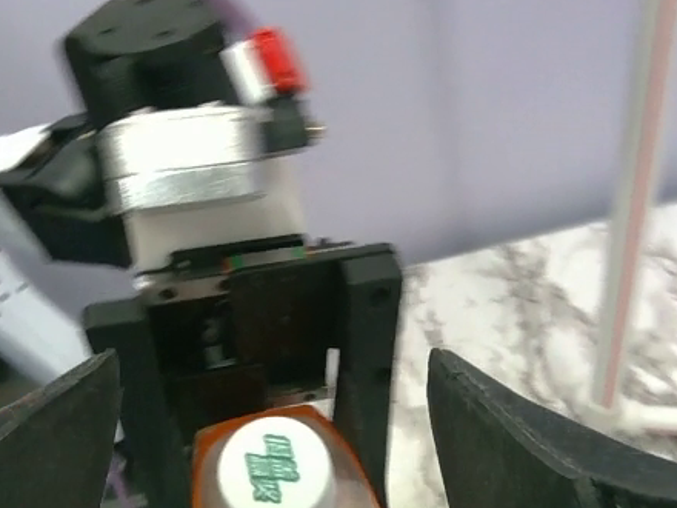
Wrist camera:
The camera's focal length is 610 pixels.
Determine how far the end effector tips are from the white cap @ <276, 474>. Use cm. -> 3.1
